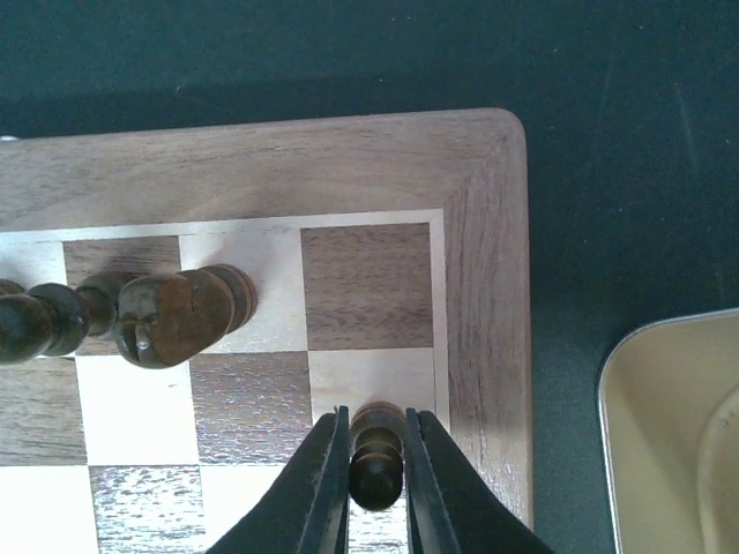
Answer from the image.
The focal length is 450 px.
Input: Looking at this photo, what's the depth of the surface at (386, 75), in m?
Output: I'd say 0.126 meters.
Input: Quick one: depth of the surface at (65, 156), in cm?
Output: It's about 11.0 centimeters away.
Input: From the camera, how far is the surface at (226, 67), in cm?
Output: Roughly 12.9 centimeters from the viewpoint.
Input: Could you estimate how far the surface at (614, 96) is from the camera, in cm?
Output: 12.3 centimeters, roughly.
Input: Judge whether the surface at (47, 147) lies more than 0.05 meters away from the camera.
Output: Yes.
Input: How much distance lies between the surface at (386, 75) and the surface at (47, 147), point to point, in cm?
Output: They're about 8.9 centimeters apart.
